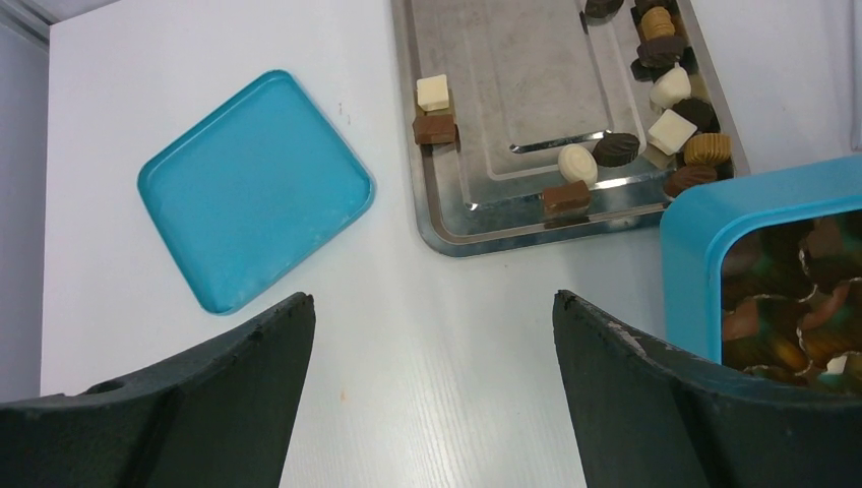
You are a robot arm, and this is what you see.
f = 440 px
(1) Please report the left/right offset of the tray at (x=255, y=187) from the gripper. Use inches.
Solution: 6.6 to the left
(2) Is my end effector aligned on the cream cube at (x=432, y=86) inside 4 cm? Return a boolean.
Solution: false
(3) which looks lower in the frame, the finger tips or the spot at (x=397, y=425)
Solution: the spot at (x=397, y=425)
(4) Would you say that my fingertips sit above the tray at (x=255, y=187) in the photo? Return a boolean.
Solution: false
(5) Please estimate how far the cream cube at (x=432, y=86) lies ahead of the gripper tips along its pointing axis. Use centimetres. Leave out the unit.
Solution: 27.4
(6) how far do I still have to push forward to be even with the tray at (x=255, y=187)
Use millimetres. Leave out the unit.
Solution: 223
